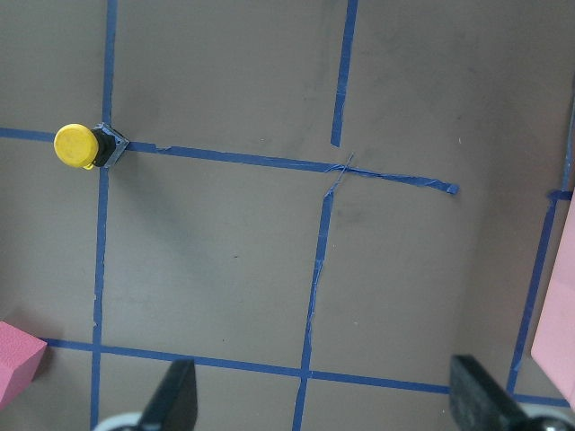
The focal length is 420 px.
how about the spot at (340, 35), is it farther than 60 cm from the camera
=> nope
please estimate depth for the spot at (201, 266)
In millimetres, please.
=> Roughly 460 mm from the viewpoint.
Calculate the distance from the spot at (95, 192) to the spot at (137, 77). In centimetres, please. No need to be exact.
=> Somewhere around 13 cm.
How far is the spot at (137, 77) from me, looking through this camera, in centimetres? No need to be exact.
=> 43 cm or so.
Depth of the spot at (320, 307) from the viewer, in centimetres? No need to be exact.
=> That's 46 cm.
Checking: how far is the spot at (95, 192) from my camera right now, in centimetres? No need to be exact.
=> Roughly 45 cm from the viewpoint.
